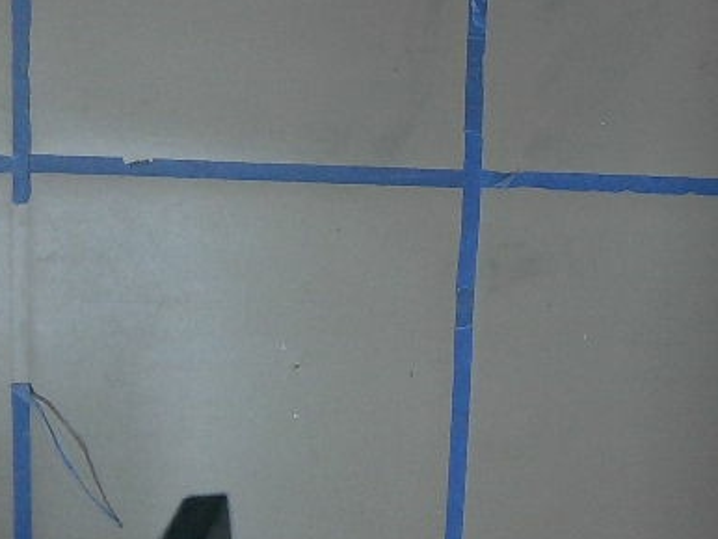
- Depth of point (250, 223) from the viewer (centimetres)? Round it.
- Somewhere near 48 centimetres.
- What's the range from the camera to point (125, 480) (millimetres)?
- Its depth is about 515 millimetres.
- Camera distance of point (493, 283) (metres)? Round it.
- Around 0.48 metres.
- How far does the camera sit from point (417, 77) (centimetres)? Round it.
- Depth: 46 centimetres.
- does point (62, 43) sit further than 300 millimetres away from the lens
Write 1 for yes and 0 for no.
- 1
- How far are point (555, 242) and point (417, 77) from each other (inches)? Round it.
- roughly 5 inches
